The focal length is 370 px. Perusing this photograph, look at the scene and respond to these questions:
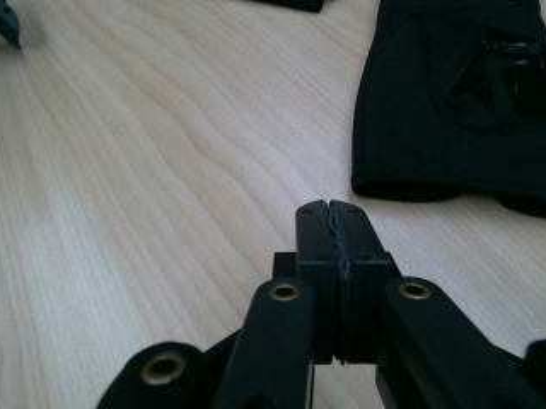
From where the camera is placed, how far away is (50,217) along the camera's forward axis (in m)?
0.17

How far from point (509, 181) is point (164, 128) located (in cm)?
16.3

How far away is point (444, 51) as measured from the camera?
192 millimetres

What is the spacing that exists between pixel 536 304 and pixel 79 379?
171mm

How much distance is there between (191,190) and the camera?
17.1cm

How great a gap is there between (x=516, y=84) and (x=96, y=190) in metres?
0.21

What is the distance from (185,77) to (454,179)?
15.1cm

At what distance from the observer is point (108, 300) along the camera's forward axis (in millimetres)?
147

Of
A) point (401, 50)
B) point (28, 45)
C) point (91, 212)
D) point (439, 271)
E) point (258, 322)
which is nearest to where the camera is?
point (258, 322)

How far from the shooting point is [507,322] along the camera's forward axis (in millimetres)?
134

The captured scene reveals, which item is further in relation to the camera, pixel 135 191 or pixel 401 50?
pixel 401 50

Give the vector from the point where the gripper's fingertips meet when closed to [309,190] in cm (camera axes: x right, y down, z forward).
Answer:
(0.1, -1.3, 5.7)

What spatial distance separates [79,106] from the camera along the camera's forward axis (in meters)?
0.20

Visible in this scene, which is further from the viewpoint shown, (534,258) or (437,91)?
(437,91)

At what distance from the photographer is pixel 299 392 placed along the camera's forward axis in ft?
0.15

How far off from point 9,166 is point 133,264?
87 mm

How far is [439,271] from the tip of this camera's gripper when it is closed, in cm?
6.5

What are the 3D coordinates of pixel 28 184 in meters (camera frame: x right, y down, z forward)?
(-0.112, -0.009, 0.177)

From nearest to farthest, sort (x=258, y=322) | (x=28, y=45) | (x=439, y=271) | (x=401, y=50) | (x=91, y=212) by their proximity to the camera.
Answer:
(x=258, y=322), (x=439, y=271), (x=91, y=212), (x=401, y=50), (x=28, y=45)

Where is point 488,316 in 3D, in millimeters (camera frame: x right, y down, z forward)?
(82, 43, 136)

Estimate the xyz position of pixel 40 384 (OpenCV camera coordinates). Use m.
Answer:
(-0.081, 0.063, 0.133)

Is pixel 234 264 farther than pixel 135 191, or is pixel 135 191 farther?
pixel 135 191

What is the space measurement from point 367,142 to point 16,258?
6.21 inches

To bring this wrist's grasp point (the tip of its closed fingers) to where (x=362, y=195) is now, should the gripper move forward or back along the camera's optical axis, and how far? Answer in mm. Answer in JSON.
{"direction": "forward", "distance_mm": 54}

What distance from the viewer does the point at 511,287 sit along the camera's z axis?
5.54 inches

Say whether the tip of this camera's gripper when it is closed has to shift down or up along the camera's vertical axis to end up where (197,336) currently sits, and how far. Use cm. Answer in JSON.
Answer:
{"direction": "down", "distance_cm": 4.2}

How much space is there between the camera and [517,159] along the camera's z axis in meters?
0.16
